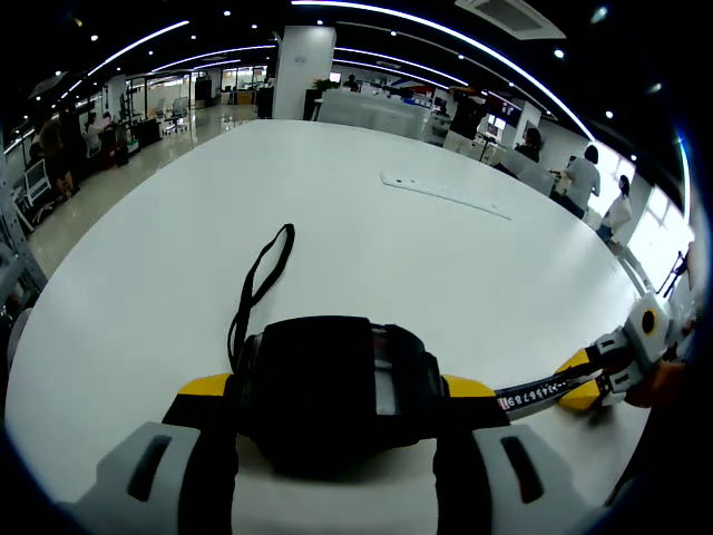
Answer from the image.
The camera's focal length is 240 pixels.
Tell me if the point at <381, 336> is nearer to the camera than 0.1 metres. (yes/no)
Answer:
Yes
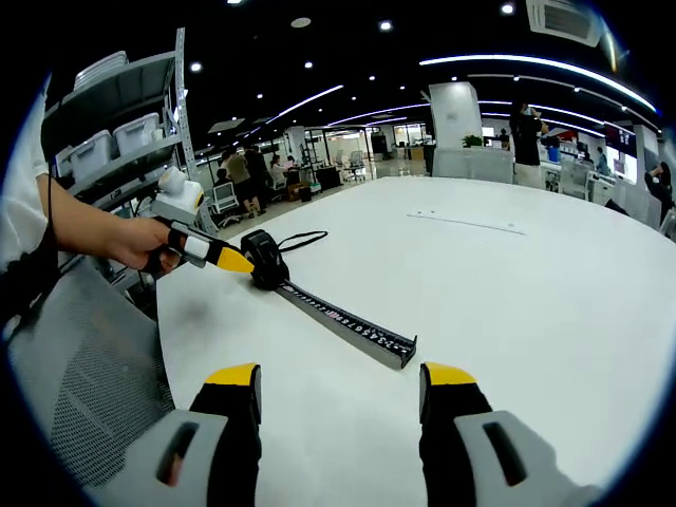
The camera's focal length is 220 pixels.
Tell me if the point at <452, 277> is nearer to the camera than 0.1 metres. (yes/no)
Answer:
No
